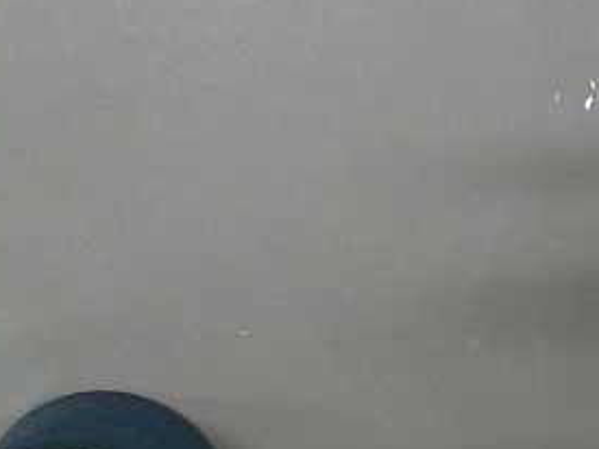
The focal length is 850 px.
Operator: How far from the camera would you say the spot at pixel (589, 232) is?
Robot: 491 mm
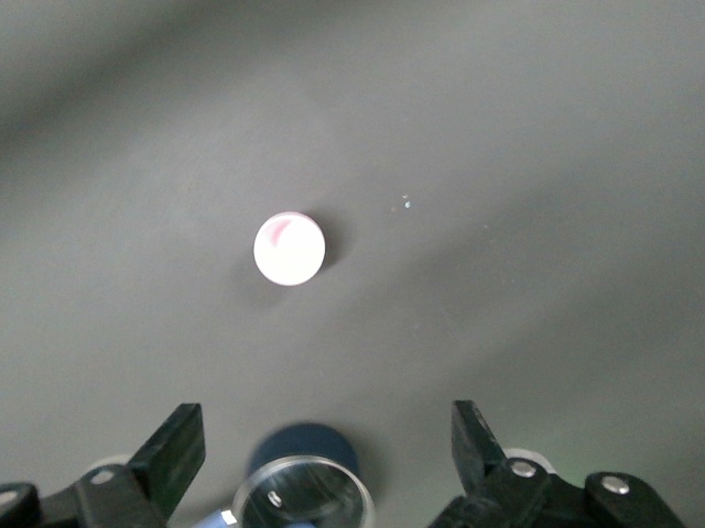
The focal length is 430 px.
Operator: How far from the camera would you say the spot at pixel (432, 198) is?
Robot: 554 mm
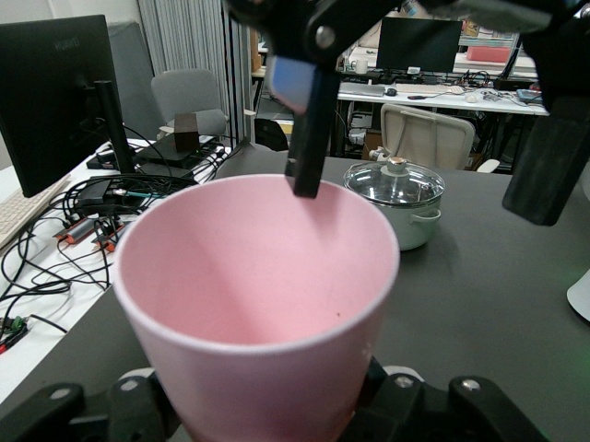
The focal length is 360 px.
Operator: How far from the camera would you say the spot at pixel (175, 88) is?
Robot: 2145 mm
